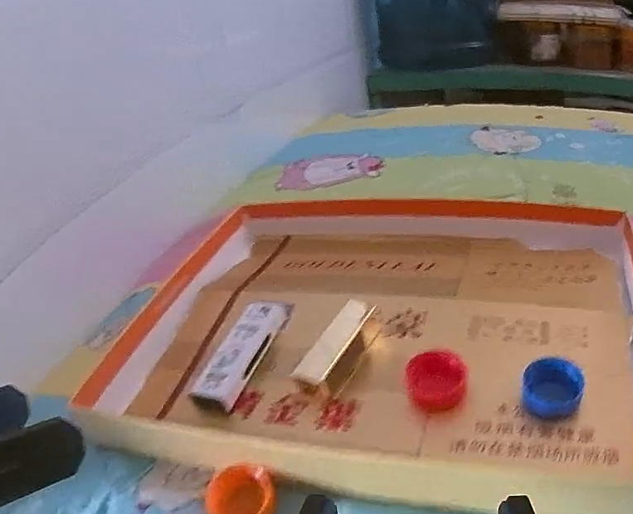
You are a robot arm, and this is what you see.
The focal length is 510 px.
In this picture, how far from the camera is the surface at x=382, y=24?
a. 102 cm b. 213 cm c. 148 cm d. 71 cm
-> a
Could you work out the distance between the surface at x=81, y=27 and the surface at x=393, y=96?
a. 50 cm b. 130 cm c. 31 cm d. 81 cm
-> d
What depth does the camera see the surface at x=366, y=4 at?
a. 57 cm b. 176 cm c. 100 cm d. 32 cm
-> c
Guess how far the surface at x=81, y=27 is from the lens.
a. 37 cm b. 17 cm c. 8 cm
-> a
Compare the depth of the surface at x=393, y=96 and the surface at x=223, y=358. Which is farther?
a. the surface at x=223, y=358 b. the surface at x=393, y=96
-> b
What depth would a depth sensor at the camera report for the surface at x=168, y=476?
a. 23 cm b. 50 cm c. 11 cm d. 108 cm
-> a
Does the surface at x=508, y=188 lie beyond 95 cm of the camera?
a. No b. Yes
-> a
